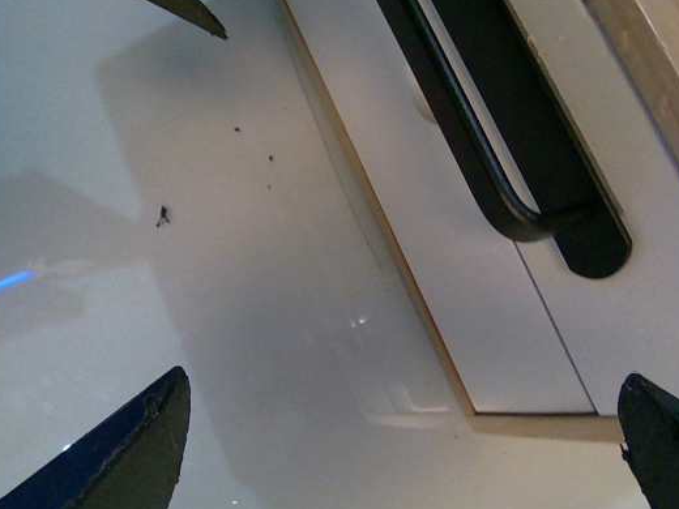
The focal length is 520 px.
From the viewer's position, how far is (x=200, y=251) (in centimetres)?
31.0

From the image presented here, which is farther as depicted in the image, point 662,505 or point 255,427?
point 255,427

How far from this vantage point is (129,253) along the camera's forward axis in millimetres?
301

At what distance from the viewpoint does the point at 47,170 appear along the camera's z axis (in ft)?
0.995

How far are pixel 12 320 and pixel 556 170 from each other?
0.273 meters

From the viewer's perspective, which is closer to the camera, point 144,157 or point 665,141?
point 665,141

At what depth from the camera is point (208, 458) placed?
0.925 ft

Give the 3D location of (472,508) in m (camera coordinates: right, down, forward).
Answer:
(0.081, 0.156, 0.309)

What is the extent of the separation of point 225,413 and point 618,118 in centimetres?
23.9

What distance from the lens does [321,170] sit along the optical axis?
343mm

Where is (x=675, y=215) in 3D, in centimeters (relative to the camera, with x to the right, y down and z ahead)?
(9.8, -1.1, 14.7)

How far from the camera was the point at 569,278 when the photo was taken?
0.625ft

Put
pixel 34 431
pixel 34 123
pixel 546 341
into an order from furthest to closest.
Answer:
pixel 34 123, pixel 34 431, pixel 546 341

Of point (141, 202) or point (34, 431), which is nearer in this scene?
point (34, 431)

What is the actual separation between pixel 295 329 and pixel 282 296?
0.021m

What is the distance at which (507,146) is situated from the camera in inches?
7.06

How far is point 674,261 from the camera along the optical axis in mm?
151

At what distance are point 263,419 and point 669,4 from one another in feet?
0.856

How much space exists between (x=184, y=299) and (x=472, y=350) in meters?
0.164

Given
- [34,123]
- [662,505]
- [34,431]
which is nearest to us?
[662,505]

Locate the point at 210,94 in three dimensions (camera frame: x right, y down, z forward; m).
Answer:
(-0.082, -0.102, 0.339)

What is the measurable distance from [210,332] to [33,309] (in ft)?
0.303

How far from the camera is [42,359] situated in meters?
0.274
